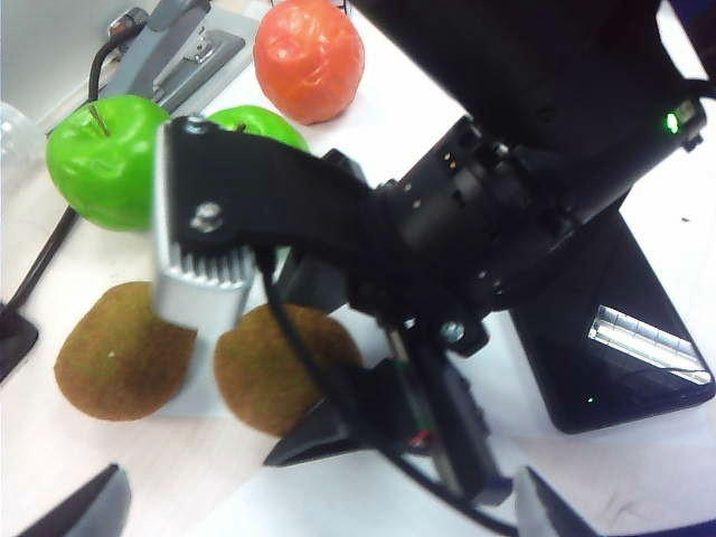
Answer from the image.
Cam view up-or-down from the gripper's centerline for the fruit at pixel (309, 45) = Up.
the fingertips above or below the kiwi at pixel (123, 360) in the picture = Below.
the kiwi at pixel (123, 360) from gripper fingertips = 6.9 inches.
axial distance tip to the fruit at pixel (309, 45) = 10.9 inches.
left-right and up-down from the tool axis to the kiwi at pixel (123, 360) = Left 4.1 inches / down 2.8 inches.
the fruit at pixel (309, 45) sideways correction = Left 1.2 inches.
